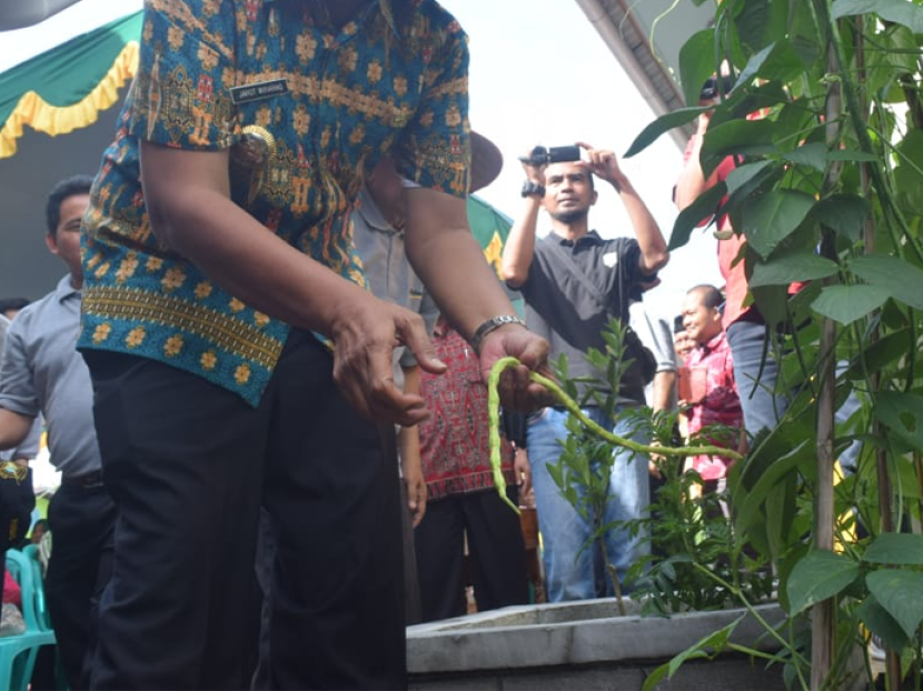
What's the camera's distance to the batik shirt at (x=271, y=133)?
2.43m.

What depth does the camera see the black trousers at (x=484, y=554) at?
4.57m.

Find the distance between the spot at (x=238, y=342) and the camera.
2.40m.

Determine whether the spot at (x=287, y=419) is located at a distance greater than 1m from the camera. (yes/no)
Yes.

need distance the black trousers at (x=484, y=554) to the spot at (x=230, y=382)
2.28m.

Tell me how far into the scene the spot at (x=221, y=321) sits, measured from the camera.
2.40m.

